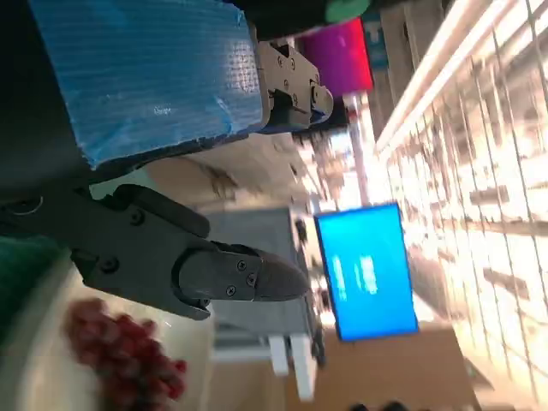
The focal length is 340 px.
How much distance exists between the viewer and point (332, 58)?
2.16 m

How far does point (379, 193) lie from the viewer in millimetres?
5265

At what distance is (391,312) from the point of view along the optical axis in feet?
4.57

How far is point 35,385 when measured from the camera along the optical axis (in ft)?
0.62

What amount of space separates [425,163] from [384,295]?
14.196ft

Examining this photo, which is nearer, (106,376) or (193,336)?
(106,376)

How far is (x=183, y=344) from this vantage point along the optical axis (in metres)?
0.40

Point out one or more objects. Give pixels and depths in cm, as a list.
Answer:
- grapes (121, 354): 27.2 cm

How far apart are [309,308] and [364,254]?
411 millimetres

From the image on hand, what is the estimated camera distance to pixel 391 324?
1.39m

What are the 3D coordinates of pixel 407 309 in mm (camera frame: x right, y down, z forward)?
(554, 420, 1379)

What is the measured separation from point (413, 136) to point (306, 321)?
186.43 inches

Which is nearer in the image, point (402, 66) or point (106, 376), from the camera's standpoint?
point (106, 376)

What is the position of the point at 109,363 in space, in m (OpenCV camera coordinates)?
(-0.135, 0.128, 0.274)

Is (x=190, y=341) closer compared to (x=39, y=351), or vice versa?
(x=39, y=351)

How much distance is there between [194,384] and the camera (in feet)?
1.24

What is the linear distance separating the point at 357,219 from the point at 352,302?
356mm

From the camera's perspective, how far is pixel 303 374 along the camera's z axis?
4.198 ft
